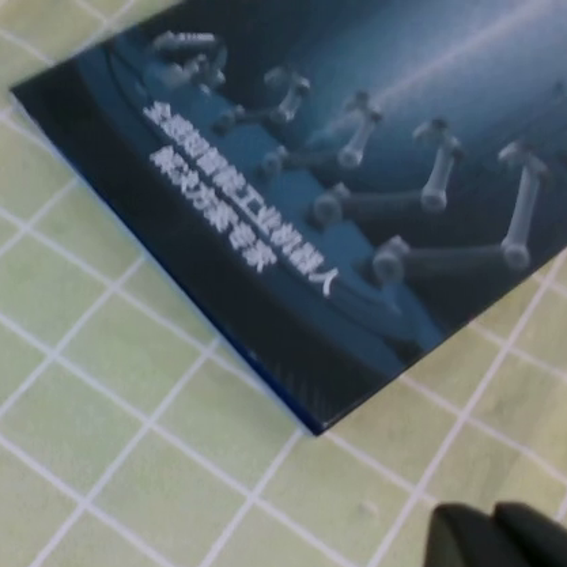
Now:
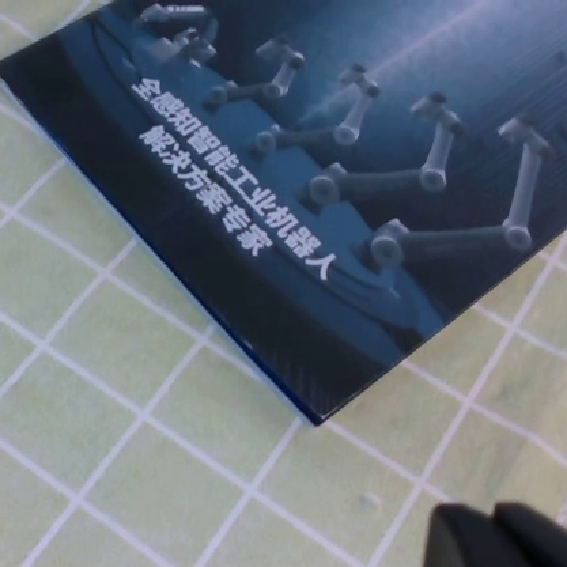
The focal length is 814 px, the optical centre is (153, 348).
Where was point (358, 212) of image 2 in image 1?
[360, 230]
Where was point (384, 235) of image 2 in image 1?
[385, 253]
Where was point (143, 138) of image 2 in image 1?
[154, 158]
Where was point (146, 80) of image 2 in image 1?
[157, 104]
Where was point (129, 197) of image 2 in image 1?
[139, 214]
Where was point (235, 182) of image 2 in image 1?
[242, 202]
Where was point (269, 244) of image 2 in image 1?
[274, 260]
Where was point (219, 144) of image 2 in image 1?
[227, 165]
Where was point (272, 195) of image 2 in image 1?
[278, 213]
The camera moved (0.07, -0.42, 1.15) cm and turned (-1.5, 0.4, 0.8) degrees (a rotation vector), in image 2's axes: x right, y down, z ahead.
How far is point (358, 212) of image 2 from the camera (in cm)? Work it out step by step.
In image 1: (360, 230)
Lens distortion: small
Corrected for the turn = (360, 230) rotated by (1.5, -0.4, -0.8) degrees = (353, 206)
Parallax in y = 206 − 212 = -6 px, too small to triangulate
Depth ≈ 34.7 cm
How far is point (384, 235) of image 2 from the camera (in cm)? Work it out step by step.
In image 1: (385, 253)
Lens distortion: small
Corrected for the turn = (385, 253) rotated by (1.5, -0.4, -0.8) degrees = (378, 228)
Parallax in y = 228 − 235 = -7 px, too small to triangulate
Depth ≈ 34.3 cm
